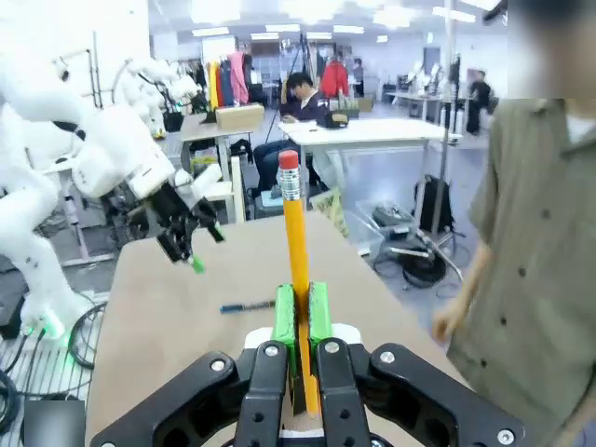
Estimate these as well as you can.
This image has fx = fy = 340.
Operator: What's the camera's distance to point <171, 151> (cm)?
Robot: 228.6 cm
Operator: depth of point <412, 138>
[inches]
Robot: 76.7 in
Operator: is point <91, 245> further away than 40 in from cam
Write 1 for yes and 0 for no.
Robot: 1
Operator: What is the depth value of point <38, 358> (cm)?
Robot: 62.3 cm
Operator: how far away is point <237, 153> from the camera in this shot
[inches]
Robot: 161.8 in
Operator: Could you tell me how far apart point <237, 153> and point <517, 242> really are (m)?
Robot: 3.911 m
